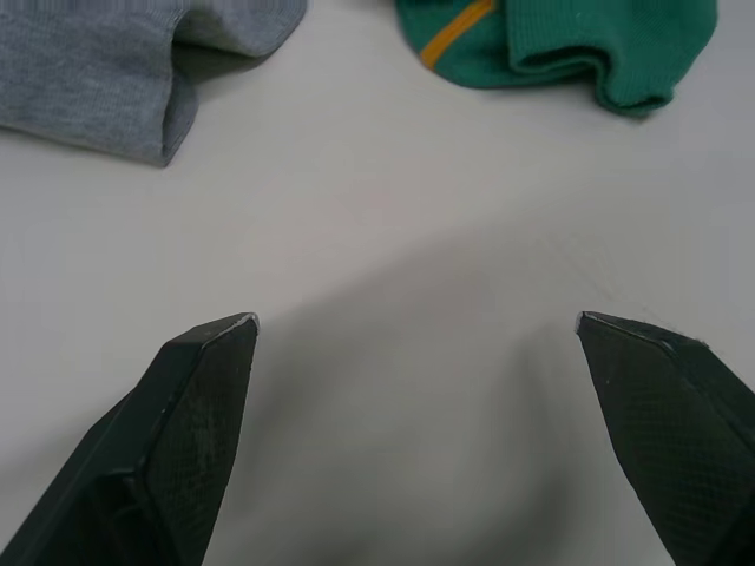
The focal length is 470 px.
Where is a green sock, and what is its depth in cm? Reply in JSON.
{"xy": [555, 40], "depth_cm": 14.8}
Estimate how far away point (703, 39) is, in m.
0.176
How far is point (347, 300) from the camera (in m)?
0.132
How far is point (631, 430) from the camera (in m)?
0.080
